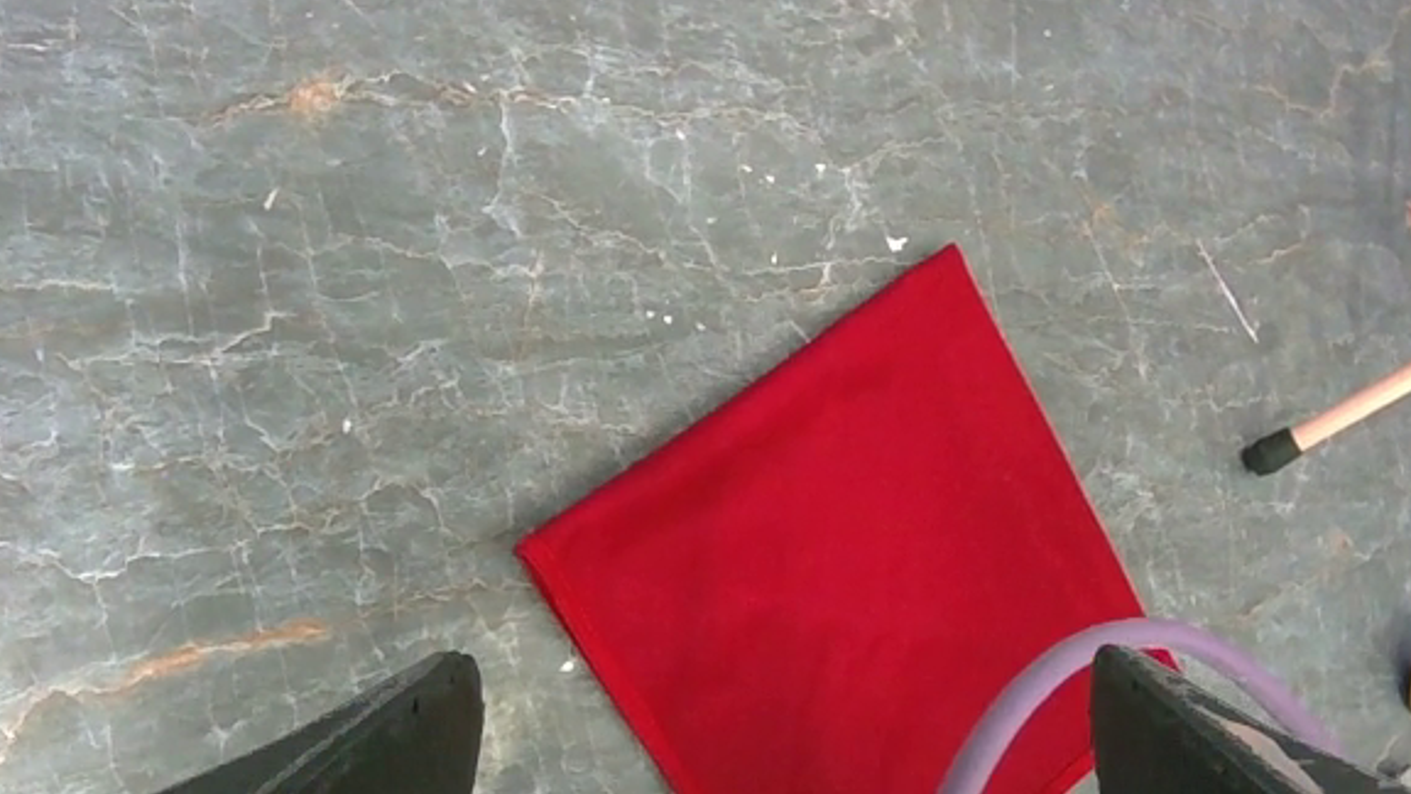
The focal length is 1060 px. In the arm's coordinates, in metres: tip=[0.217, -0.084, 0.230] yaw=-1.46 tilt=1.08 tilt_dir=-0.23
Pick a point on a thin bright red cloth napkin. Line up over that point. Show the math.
Thin bright red cloth napkin: at (809, 582)
Where the gripper would land: (415, 658)
Error right in the picture ≈ 0.149 m
Error up in the picture ≈ 0.028 m
Picture right, in the arm's axes = (cos(yaw), sin(yaw)) = (cos(-1.46), sin(-1.46)) = (0.111, -0.994)
Picture up, in the arm's axes = (-sin(yaw), cos(yaw)) = (0.994, 0.111)
Move = error right × picture right + error up × picture up = 0.149 × (0.111, -0.994) + 0.028 × (0.994, 0.111) = (0.044, -0.145) m
New position = tip + move = (0.217, -0.084) + (0.044, -0.145) = (0.261, -0.229) m
Length of the move = √(0.044² + (-0.145)²) = 0.152 m
Lined up before moving (within 0.02 m)? 0.152 ≥ 0.02, so no
